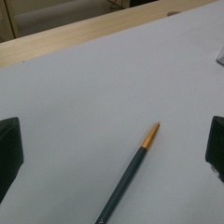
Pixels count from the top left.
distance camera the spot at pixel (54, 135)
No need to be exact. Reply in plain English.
Its depth is about 7in.
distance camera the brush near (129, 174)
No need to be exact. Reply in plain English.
Its depth is about 7in.
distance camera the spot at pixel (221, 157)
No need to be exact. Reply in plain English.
Its depth is about 3in.
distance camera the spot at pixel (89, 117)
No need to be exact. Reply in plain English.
Its depth is about 8in.
